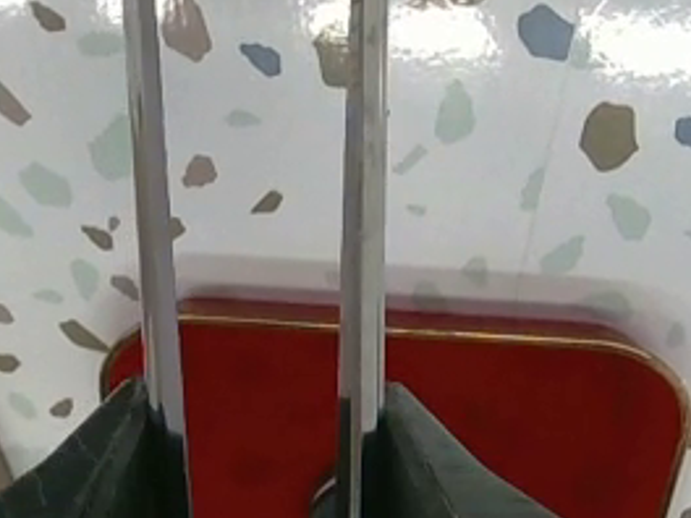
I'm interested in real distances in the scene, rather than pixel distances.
Could you work out the distance between point (215, 160) and point (111, 197)? Answer: 3.3 cm
Could you work out the distance between point (472, 116) and point (422, 477)? Answer: 17.5 cm
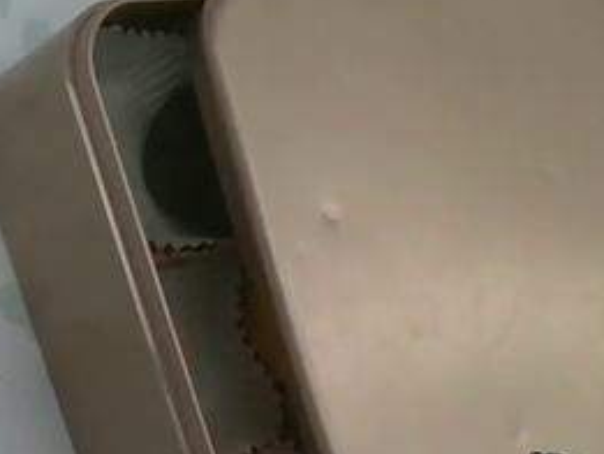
Could you work out the distance between point (98, 413) and point (93, 355)? Answer: 1.7 cm
Could you work out the distance between point (258, 230) and point (327, 362)? Answer: 3.6 cm
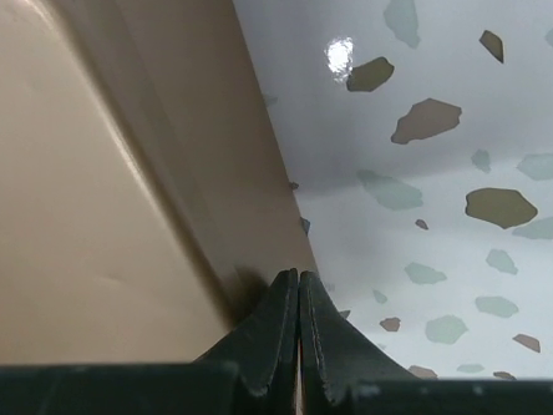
Could you work out the distance between point (248, 158) and point (396, 299)? Answer: 9.2 cm
Could you work out the distance between point (369, 177) and point (250, 51)? Answer: 5.2 cm
